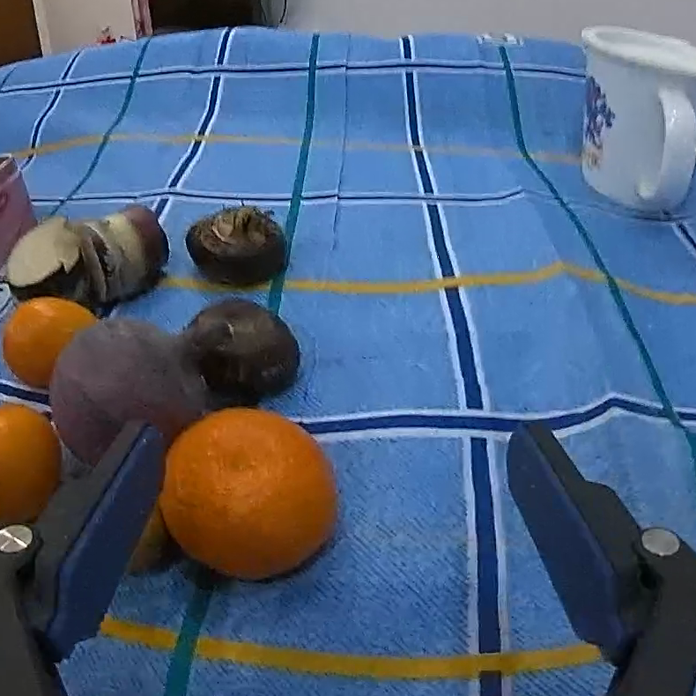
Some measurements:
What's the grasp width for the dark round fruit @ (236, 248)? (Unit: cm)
Somewhere near 4.2 cm.
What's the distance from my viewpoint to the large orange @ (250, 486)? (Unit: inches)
4.9 in or so.
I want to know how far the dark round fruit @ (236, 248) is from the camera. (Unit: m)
It's 0.234 m away.
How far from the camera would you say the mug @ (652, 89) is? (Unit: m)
0.246 m from the camera.
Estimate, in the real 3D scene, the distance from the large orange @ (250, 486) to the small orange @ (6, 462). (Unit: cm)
Roughly 7.8 cm.
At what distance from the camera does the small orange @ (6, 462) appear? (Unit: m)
It's about 0.134 m away.
